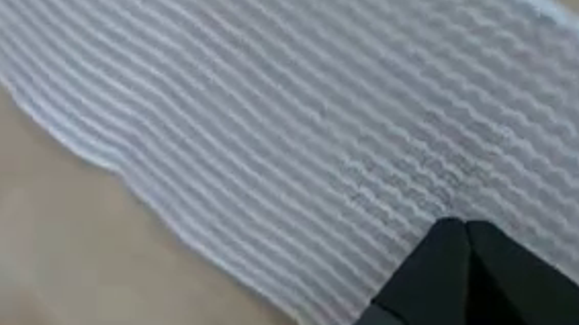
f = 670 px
- depth of point (172,319)
Use m.
- Maybe 0.152 m.
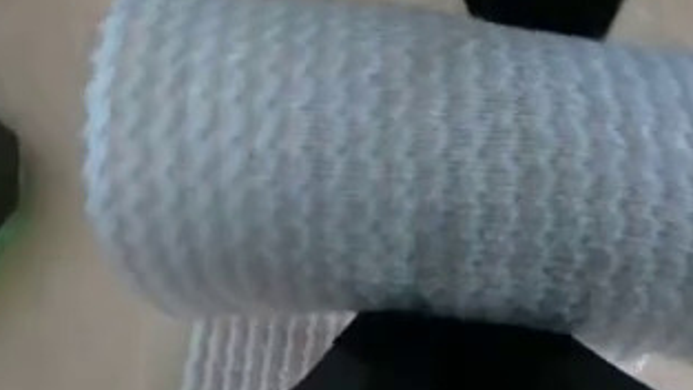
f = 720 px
- depth of point (572,100)
Use m.
- Maybe 0.078 m.
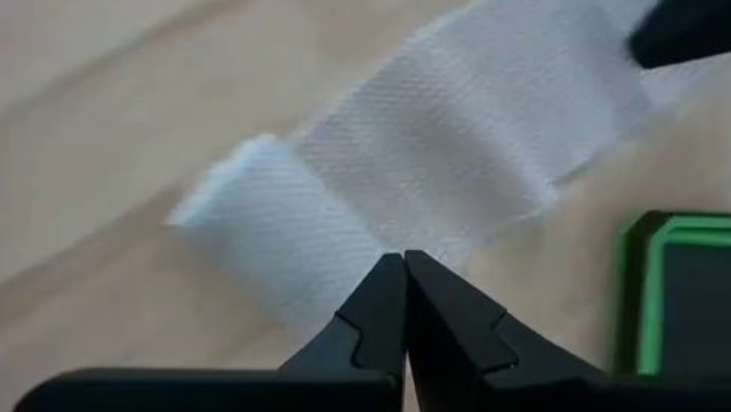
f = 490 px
- depth of point (199,6)
Use m.
- Maybe 0.157 m.
